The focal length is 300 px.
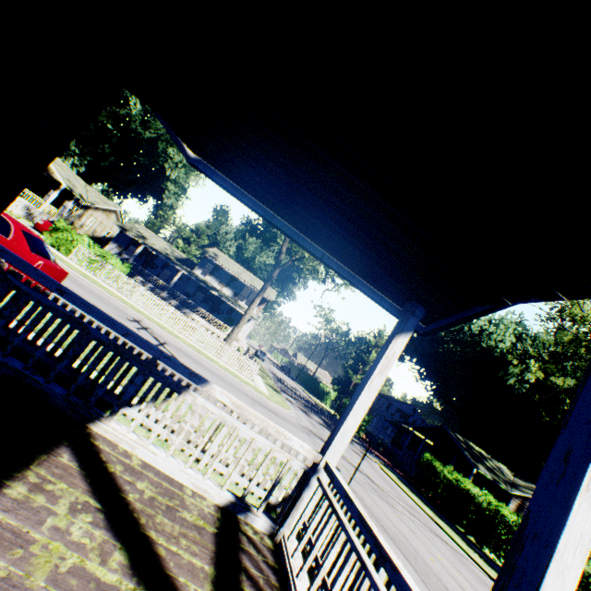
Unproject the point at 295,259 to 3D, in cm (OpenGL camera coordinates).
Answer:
(4, 305, -2467)

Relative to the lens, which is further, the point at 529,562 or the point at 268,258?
the point at 268,258

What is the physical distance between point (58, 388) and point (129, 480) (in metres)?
1.37

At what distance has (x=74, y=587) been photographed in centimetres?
179

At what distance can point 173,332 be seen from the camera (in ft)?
62.2

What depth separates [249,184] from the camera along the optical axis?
13.4ft

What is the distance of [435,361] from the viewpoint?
204 feet

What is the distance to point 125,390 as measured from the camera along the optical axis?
5.92 meters

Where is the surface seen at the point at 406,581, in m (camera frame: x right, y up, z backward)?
(0.75, -1.92, -1.98)

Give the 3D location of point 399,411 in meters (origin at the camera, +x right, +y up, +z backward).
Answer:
(23.64, -26.37, -67.25)

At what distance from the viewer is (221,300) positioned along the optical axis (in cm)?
3878

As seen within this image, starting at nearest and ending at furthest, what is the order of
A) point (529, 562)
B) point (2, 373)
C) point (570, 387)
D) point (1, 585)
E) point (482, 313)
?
point (529, 562)
point (1, 585)
point (2, 373)
point (482, 313)
point (570, 387)

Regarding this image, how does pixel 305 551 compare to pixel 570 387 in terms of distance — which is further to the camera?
pixel 570 387

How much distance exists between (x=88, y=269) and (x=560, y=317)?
4141 cm

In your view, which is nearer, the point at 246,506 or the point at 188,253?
the point at 246,506

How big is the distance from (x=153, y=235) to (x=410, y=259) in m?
45.0

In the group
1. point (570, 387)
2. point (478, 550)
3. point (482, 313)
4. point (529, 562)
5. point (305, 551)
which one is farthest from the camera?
point (570, 387)

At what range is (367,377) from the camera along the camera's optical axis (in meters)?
4.04

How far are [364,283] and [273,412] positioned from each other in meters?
13.8

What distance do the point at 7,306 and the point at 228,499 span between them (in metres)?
5.63

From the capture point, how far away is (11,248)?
8.09 m

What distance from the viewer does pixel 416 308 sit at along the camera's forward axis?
4.15 m

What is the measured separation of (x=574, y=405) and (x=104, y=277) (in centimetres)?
2367
